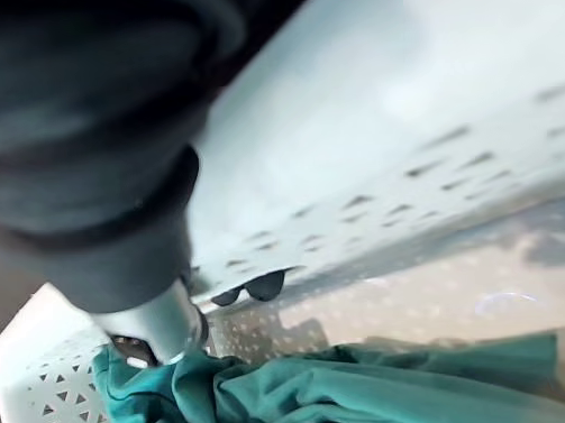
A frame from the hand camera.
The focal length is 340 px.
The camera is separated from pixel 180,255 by 7.6 cm.
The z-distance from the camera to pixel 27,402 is 17.4 cm.
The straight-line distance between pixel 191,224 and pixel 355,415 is 12.3 cm.
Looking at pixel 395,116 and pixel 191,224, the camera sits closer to pixel 395,116.
